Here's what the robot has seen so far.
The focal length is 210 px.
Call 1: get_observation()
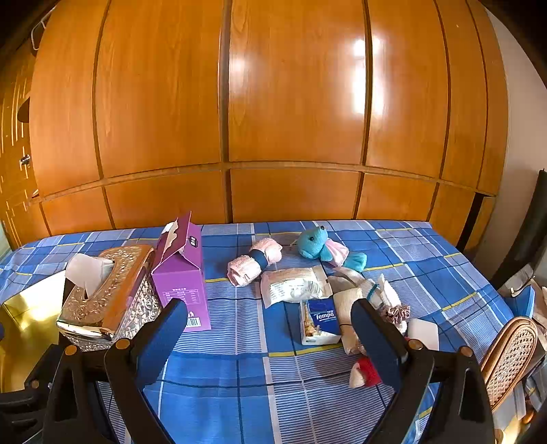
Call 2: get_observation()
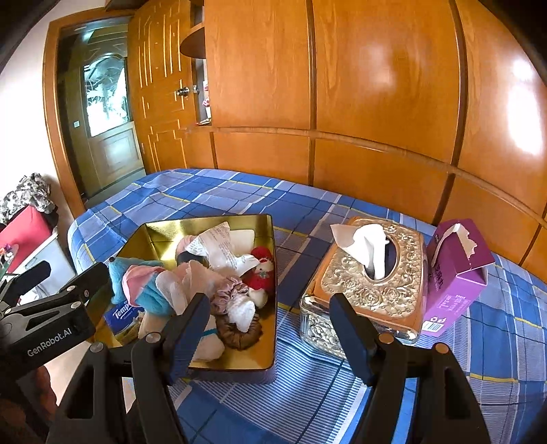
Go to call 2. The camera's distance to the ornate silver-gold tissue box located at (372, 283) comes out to 173 millimeters.
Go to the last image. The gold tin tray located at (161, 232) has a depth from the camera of 398 millimeters.
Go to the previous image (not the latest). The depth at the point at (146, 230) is 515 millimeters.
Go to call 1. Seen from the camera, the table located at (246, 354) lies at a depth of 260 millimeters.
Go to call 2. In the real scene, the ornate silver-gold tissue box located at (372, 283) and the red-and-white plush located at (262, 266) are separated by 159 millimeters, point to point.
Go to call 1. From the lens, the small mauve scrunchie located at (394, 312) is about 246 millimeters away.
